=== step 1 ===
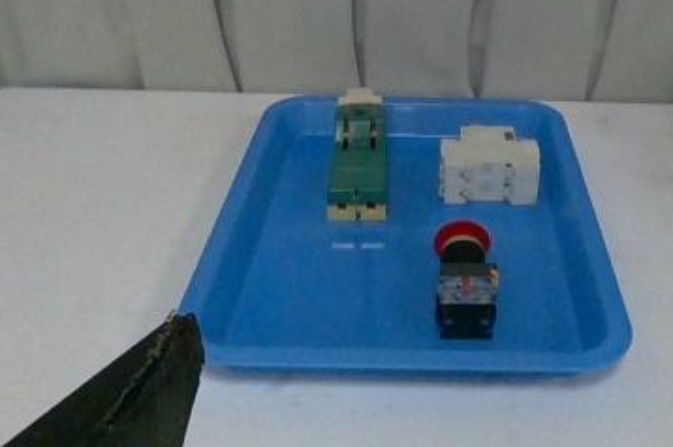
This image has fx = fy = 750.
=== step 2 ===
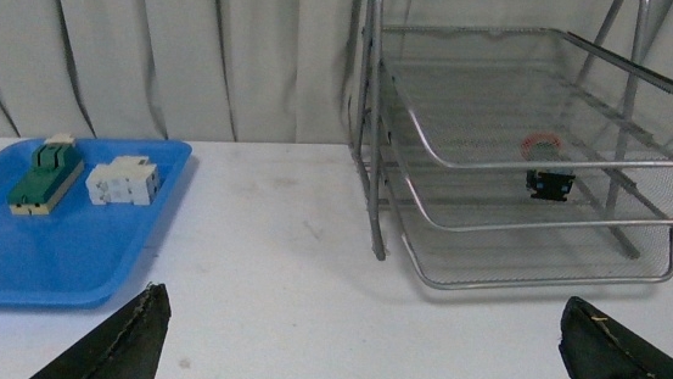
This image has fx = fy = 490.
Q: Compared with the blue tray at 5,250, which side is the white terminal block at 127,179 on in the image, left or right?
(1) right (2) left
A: 1
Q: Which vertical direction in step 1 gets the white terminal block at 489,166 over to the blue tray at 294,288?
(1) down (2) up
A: 1
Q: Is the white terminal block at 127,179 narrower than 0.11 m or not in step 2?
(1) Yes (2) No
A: 1
